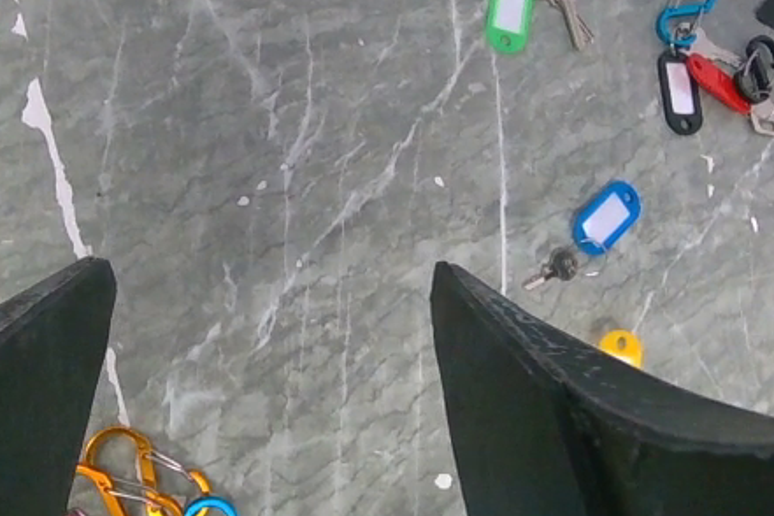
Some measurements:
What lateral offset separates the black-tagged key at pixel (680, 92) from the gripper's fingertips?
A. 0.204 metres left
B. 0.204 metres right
B
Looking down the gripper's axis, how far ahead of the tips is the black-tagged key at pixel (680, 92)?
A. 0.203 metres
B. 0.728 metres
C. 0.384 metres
A
